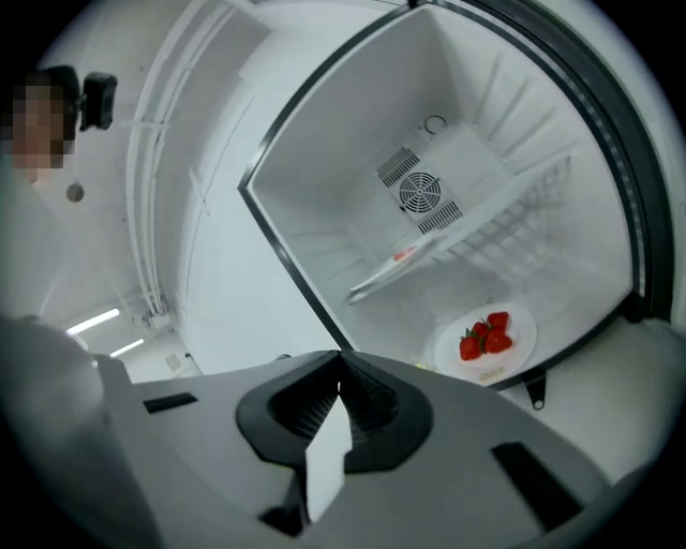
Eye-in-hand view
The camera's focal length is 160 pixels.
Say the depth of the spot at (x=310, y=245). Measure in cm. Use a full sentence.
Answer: The spot at (x=310, y=245) appears at a camera distance of 24.3 centimeters.
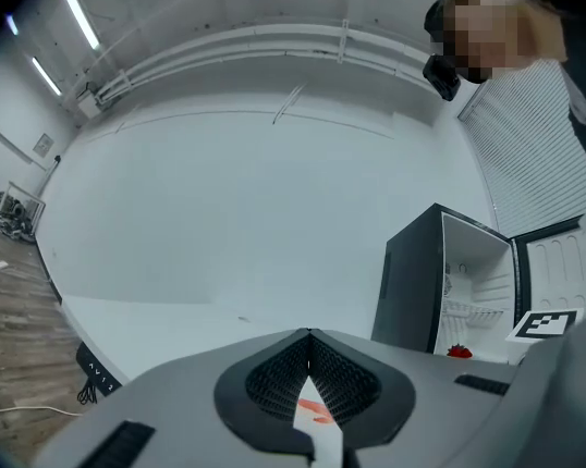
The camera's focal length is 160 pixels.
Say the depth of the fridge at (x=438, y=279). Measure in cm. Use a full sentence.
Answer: The fridge at (x=438, y=279) appears at a camera distance of 30.0 centimeters.
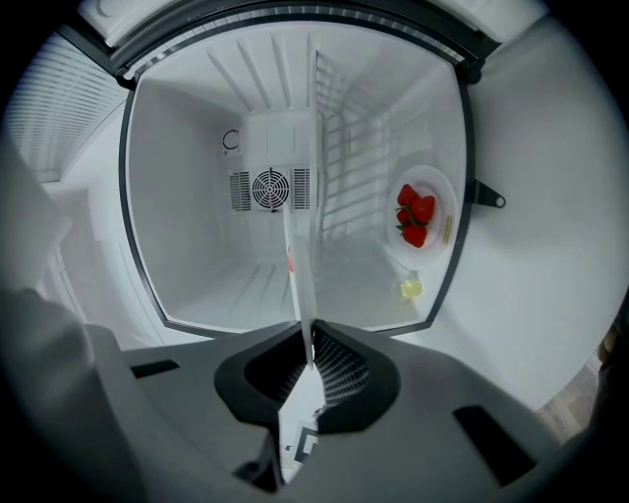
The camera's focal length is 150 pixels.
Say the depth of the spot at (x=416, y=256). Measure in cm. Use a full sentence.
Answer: The spot at (x=416, y=256) appears at a camera distance of 20.8 centimeters.
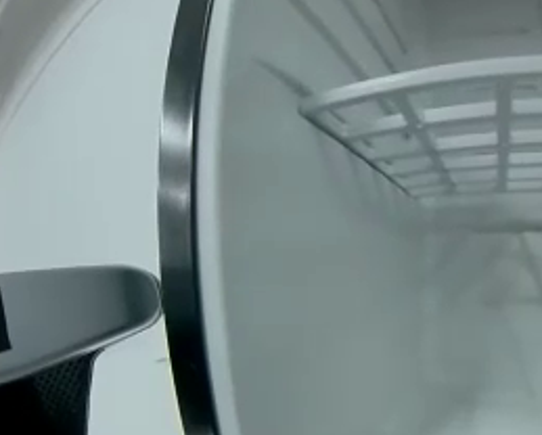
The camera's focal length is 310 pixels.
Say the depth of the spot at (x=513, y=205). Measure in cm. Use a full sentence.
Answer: The spot at (x=513, y=205) appears at a camera distance of 20.0 centimeters.
